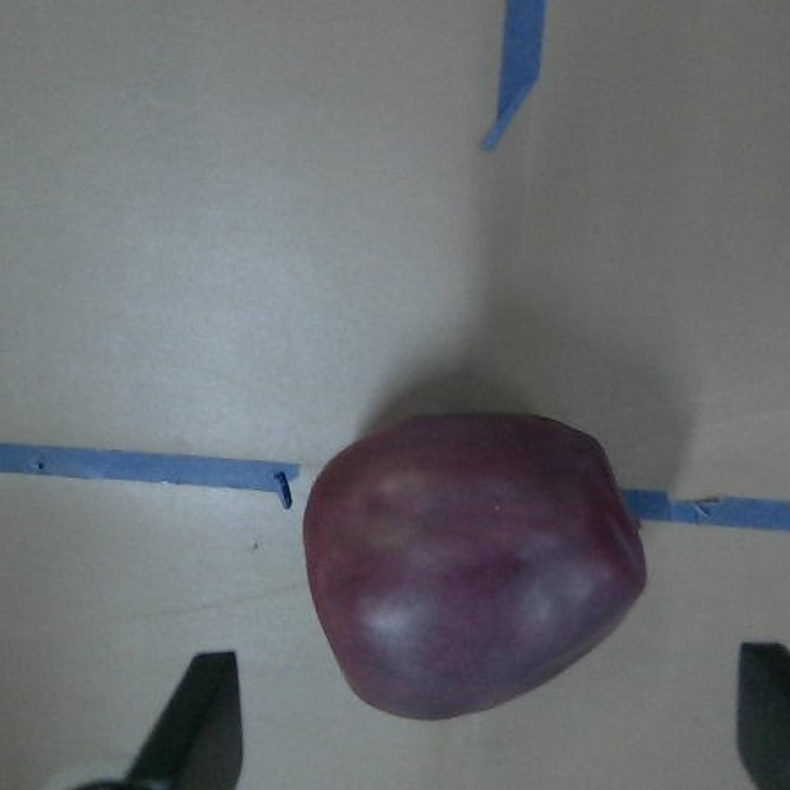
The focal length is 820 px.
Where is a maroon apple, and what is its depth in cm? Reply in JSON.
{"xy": [476, 551], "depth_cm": 19.8}
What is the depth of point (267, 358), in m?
0.24
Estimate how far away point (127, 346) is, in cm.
23.9
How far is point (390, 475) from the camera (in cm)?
20.5
